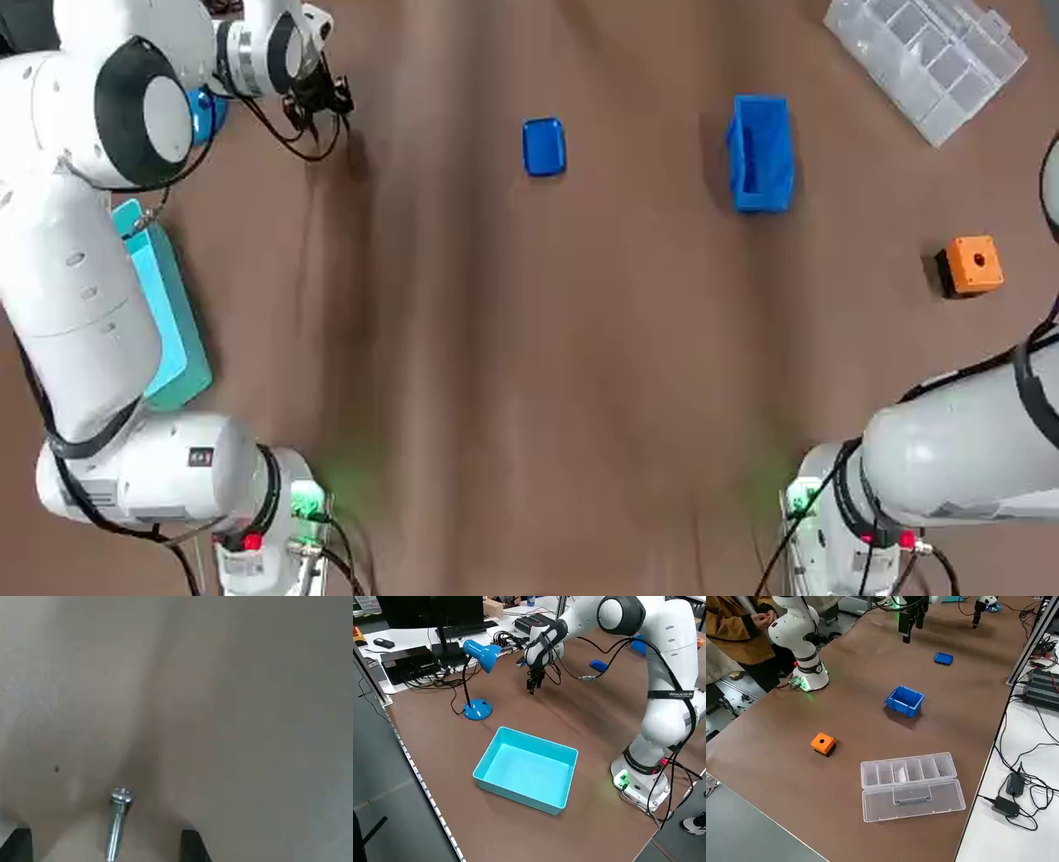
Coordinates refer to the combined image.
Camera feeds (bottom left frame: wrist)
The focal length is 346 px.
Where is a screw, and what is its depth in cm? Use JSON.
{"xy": [117, 825], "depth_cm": 14.9}
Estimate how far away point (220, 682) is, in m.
0.14
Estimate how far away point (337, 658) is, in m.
0.14
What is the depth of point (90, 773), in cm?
14.6
